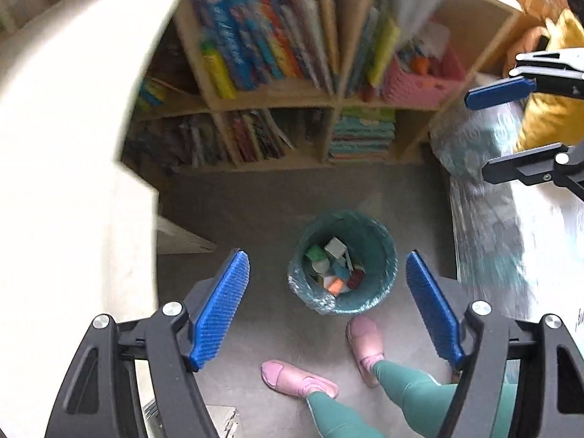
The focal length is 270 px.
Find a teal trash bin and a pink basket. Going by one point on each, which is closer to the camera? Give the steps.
Teal trash bin: pixel (368, 241), depth ≈ 68.0 cm
Pink basket: pixel (405, 89), depth ≈ 53.7 cm
Compare the depths: 53.7 < 68.0
Closer to the camera: pink basket
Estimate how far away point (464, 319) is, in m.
0.069
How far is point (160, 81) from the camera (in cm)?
45.4
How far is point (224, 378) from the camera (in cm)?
65.6
